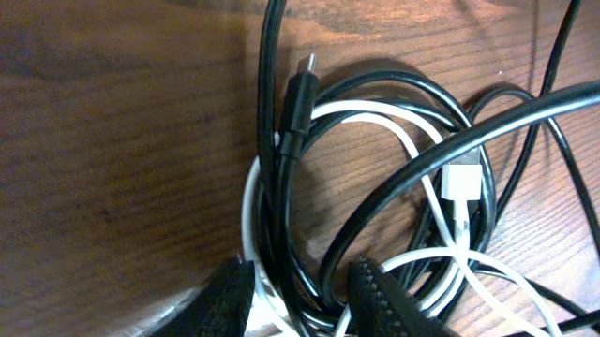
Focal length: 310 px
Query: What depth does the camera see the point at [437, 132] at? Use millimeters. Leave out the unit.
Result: 126
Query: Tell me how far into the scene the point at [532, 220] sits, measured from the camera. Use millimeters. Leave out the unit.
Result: 189
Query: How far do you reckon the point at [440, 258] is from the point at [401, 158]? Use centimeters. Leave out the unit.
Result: 4.5
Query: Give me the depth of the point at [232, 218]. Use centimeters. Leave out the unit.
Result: 10.1
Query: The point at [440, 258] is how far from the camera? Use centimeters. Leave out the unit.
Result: 12.8
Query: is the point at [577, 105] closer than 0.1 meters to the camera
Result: yep
